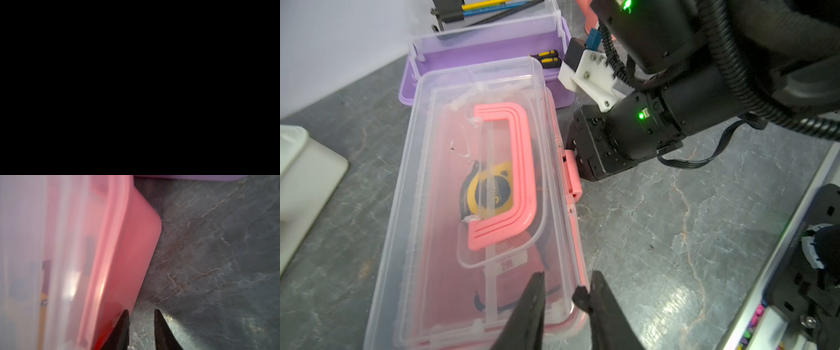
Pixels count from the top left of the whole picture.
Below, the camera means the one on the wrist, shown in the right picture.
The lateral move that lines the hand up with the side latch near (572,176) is 1 centimeter right.
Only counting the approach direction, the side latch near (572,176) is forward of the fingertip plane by 10 centimeters.
